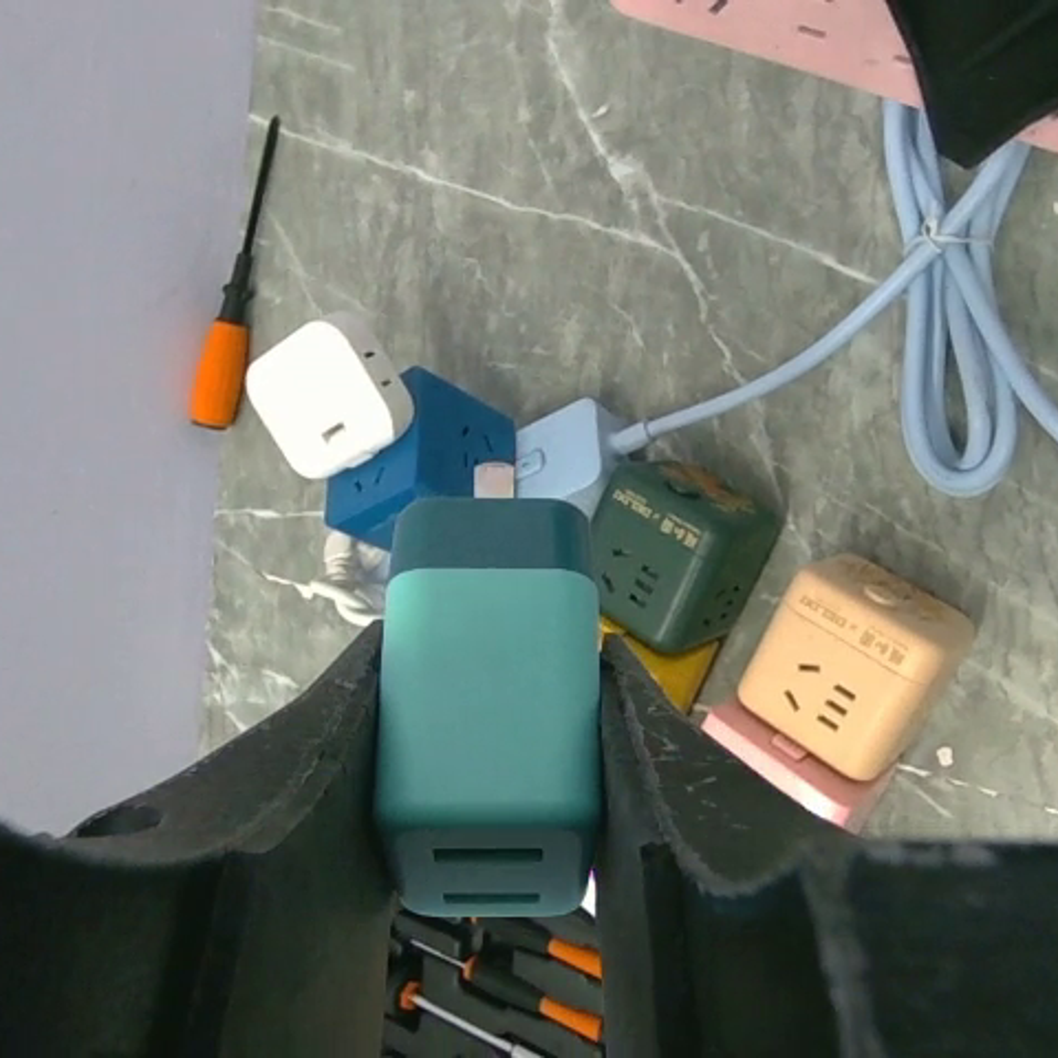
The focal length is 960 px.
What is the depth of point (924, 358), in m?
0.340
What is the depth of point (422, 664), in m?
0.112
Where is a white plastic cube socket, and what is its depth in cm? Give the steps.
Pixel: (325, 386)
Opposite edges: (290, 336), (370, 458)
Apparent size = √((370 − 290)² + (458 − 336)²) = 146 px
Real size ≈ 5.7 cm
Depth = focal length × real size / apparent size = 960 × 5.7 / 146 = 37.5 cm
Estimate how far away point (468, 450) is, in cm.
40.6
